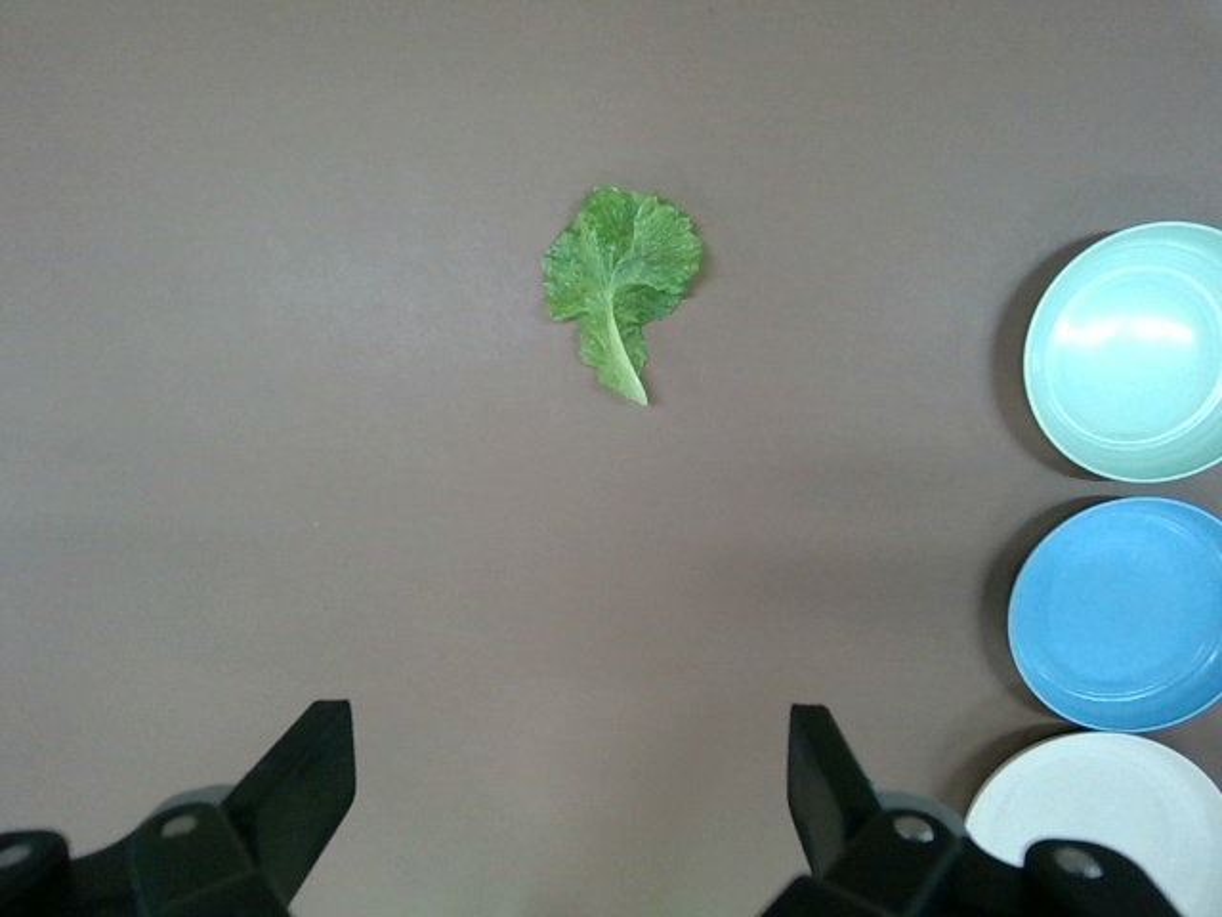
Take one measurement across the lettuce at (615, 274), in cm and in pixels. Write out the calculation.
True size ≈ 14.0 cm
Opposite edges: (582, 360), (647, 194)
Apparent size = √((647 - 582)² + (360 - 194)²) = 178 px
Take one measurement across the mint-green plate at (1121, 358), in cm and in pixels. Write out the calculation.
True size ≈ 19.2 cm
Opposite edges: (1122, 230), (1122, 480)
Apparent size = 480 - 230 = 250 px
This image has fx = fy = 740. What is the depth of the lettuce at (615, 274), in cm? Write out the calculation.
Distance = focal length × true size / apparent size = 740 × 14.0 / 178 = 58.2 cm
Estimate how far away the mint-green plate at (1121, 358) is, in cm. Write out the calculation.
Distance = focal length × true size / apparent size = 740 × 19.2 / 250 = 56.8 cm
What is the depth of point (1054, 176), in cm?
57.3
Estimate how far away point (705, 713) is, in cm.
65.0
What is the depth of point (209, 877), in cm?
9.0
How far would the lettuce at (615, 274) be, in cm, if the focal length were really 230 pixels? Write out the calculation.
Distance = focal length × true size / apparent size = 230 × 14.0 / 178 = 18.1 cm
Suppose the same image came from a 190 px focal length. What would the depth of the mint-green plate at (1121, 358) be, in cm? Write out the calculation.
Distance = focal length × true size / apparent size = 190 × 19.2 / 250 = 14.6 cm
